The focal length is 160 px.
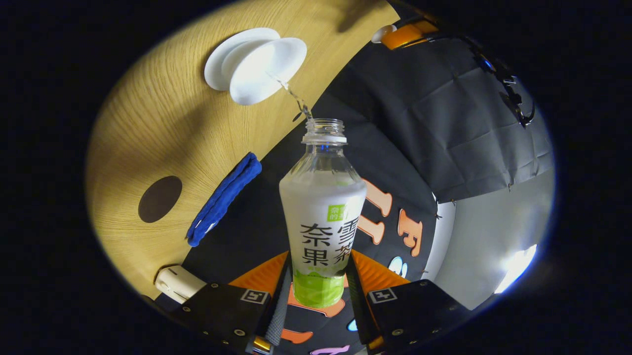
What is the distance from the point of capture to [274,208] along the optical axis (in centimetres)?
55.2

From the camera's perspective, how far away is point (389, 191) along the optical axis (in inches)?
33.13

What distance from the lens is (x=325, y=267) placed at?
0.338 feet

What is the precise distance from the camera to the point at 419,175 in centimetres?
109.0

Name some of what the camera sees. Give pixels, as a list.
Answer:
- water bottle (322, 207)
- dark coaster (160, 198)

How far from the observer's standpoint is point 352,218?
95mm

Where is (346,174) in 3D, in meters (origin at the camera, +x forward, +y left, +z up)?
(0.092, -0.017, 0.005)

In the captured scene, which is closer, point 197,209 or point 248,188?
point 197,209

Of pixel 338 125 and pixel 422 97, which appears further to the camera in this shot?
pixel 422 97

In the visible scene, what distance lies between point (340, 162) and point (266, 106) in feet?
1.059

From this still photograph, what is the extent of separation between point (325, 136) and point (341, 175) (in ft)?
0.095

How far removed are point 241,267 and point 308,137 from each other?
1.818 feet

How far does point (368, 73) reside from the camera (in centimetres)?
60.9

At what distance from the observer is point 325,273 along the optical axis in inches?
4.13

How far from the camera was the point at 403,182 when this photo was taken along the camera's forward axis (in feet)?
3.067

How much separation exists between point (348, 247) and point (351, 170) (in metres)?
0.065

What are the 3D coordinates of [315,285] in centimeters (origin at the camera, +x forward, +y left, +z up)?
(10.8, 0.2, -10.1)

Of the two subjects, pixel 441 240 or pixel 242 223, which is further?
pixel 441 240
